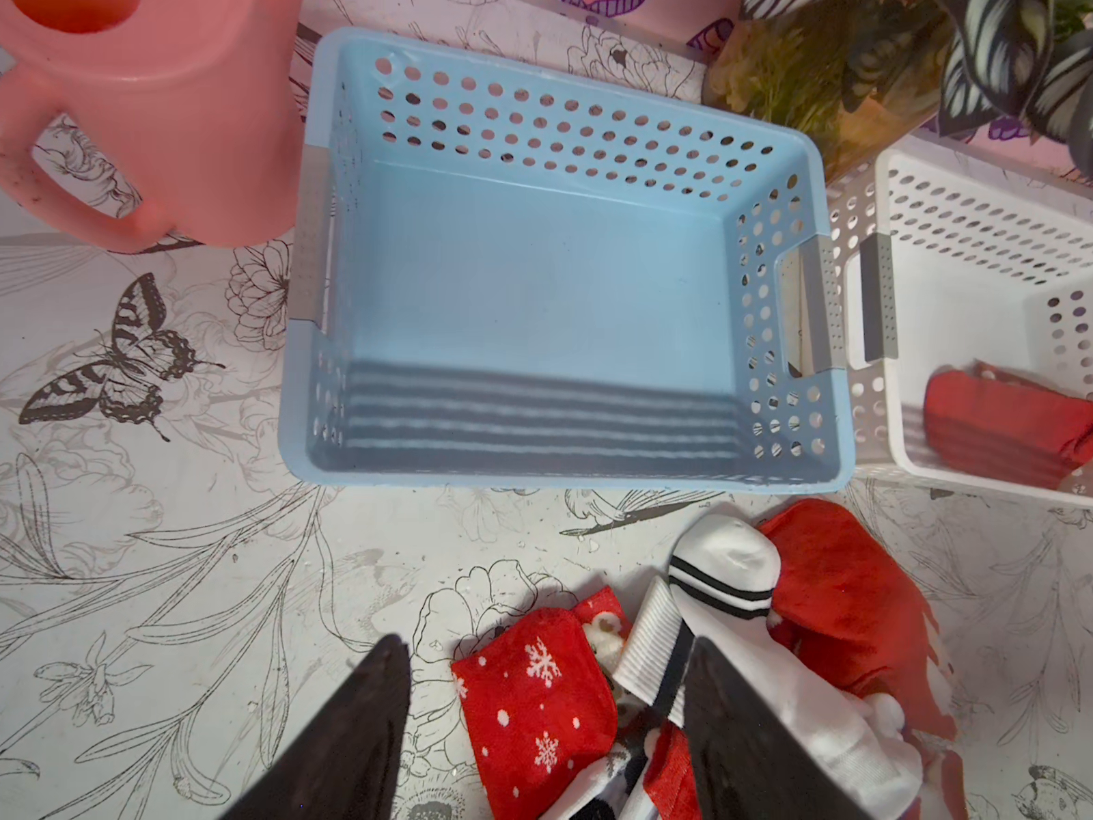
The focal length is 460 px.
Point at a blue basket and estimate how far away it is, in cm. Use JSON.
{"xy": [560, 277], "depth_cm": 32.2}
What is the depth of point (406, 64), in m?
0.241
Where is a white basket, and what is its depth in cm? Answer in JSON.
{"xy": [984, 277], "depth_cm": 42.6}
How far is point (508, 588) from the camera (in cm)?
28.1
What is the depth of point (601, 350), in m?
0.320
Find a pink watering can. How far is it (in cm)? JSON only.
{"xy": [169, 75], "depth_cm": 16.9}
